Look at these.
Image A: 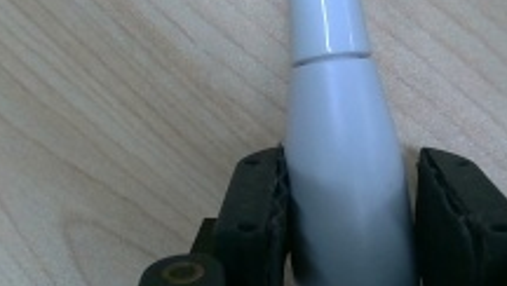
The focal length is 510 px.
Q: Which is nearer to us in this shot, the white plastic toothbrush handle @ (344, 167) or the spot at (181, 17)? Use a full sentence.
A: Between the spot at (181, 17) and the white plastic toothbrush handle @ (344, 167), the nearer to the camera turns out to be the white plastic toothbrush handle @ (344, 167).
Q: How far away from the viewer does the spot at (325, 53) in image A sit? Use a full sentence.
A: The spot at (325, 53) in image A has a depth from the camera of 3.3 inches.
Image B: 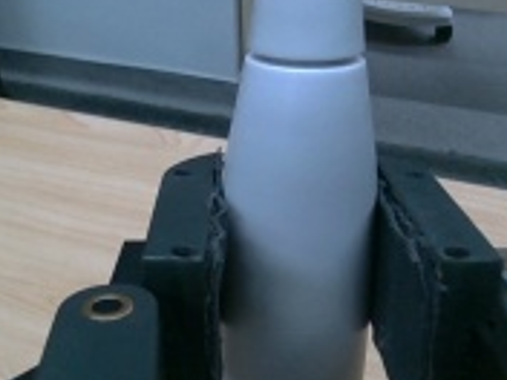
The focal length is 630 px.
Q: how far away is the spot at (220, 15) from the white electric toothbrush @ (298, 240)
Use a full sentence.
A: A string stretched from the white electric toothbrush @ (298, 240) to the spot at (220, 15) would measure 53.9 inches.
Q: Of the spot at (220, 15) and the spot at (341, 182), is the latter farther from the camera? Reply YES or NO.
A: NO
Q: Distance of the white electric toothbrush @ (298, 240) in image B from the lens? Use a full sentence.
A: In camera coordinates, the white electric toothbrush @ (298, 240) in image B has a depth of 3.4 inches.
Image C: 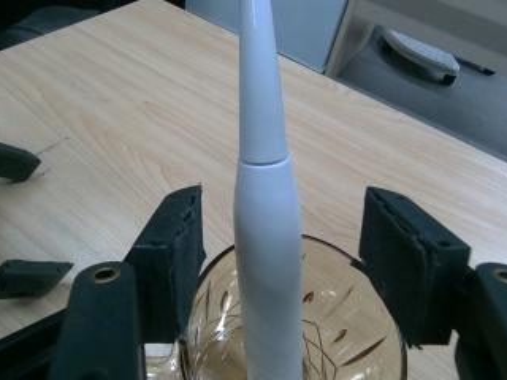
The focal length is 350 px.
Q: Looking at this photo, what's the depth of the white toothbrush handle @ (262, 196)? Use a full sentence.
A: The white toothbrush handle @ (262, 196) is at a depth of 3.4 inches.
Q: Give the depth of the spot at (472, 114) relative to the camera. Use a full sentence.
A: From the lens, the spot at (472, 114) is about 56.2 inches away.
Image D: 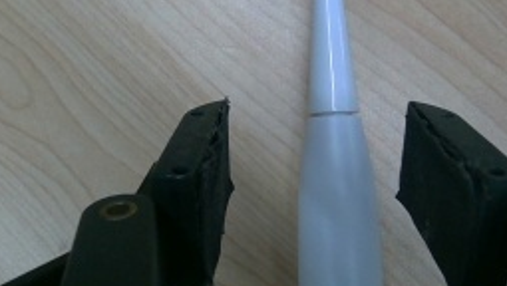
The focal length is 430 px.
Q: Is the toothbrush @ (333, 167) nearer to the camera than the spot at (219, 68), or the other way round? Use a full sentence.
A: Between the spot at (219, 68) and the toothbrush @ (333, 167), the one that comes first in depth is the toothbrush @ (333, 167).
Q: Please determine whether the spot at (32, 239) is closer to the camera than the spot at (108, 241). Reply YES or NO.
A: NO
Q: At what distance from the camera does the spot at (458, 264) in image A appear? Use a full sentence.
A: The z-distance from the camera to the spot at (458, 264) in image A is 2.8 inches.
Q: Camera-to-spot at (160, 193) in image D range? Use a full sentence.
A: The distance between the lens and the spot at (160, 193) in image D is 2.9 inches.
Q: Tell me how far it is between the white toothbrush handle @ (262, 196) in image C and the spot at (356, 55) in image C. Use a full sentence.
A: A string stretched from the white toothbrush handle @ (262, 196) in image C to the spot at (356, 55) in image C would measure 66.8 inches.
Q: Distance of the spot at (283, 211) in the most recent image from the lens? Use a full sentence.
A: Looking through the camera, the spot at (283, 211) in the most recent image is about 5.7 inches away.
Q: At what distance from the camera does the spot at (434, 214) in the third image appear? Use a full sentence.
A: The image puts the spot at (434, 214) in the third image at a depth of 11.7 inches.
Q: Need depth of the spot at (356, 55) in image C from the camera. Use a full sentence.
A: The distance from the camera to the spot at (356, 55) in image C comes out to 62.6 inches.
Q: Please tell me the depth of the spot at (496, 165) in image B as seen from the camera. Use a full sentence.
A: Along the camera's viewing axis, the spot at (496, 165) in image B is 52.7 inches out.
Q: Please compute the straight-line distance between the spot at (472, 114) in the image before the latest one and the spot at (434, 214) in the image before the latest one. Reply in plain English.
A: Straight-line distance, the spot at (472, 114) in the image before the latest one to the spot at (434, 214) in the image before the latest one: 55.1 inches.
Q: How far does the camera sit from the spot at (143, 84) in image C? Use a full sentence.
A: The depth of the spot at (143, 84) in image C is 13.8 inches.
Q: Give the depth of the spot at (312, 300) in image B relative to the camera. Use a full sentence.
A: From where the picture was taken, the spot at (312, 300) in image B is about 3.5 inches away.
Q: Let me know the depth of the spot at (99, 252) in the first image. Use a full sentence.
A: Seen from the camera, the spot at (99, 252) in the first image lies at a depth of 4.6 inches.
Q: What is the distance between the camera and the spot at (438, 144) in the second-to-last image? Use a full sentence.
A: The spot at (438, 144) in the second-to-last image lies at roughly 14.2 inches from the camera.
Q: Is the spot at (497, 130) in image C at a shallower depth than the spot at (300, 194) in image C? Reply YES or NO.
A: NO
